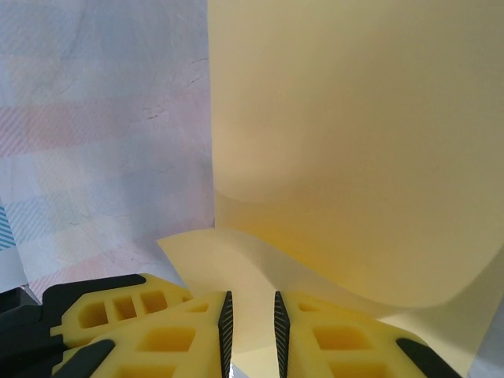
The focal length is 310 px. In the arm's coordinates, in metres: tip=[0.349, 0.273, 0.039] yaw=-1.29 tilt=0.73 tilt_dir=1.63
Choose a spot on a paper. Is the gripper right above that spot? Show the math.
Paper: pixel (357, 114)
Spot straight below the gripper: (303, 268)
Offset right in the picture ≈ 0.016 m
Offset up in the picture ≈ 0.055 m
Picture right, in the arm's axes = (cos(yaw), sin(yaw)) = (cos(-1.29), sin(-1.29)) = (0.277, -0.961)
Picture up, in the arm's axes = (-sin(yaw), cos(yaw)) = (0.961, 0.277)
Move = offset right × picture right + offset up × picture up = 0.016 × (0.277, -0.961) + 0.055 × (0.961, 0.277) = (0.057, 0.000) m
Goal = tip + move = (0.349, 0.273) + (0.057, 0.000) = (0.406, 0.273) m
Length of the move = √(0.057² + 0.000²) = 0.057 m
Lined up (within 0.02 m)? 0.057 ≥ 0.02, so no
